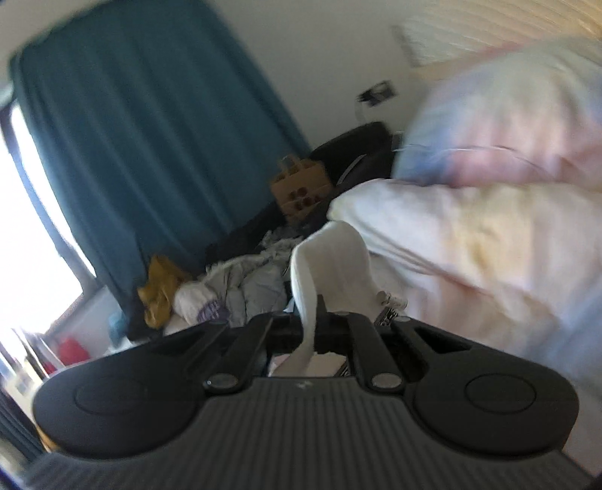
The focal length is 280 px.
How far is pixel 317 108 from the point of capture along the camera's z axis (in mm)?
1568

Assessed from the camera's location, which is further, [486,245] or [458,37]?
[458,37]

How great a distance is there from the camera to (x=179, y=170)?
137.7 centimetres

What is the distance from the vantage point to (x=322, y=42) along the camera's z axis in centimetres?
121.1

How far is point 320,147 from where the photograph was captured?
164.8cm

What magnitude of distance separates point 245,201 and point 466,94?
1.312 metres

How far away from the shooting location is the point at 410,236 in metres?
0.454

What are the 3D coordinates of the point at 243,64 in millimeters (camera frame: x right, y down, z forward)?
(-416, -1138, 1595)

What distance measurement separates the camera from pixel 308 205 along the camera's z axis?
57.67 inches

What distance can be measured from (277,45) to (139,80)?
33.22 inches

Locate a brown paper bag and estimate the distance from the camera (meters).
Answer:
(301,188), 1.432 meters

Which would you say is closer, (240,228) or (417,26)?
(417,26)

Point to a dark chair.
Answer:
(358,150)

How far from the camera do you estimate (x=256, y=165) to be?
162.8 cm

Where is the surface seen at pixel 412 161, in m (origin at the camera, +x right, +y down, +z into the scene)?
(0.265, -0.184, 0.649)

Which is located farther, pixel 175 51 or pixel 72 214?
pixel 175 51

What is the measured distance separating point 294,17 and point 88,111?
123.3 cm

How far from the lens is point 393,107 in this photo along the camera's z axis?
1213 mm

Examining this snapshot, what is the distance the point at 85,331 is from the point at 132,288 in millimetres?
451
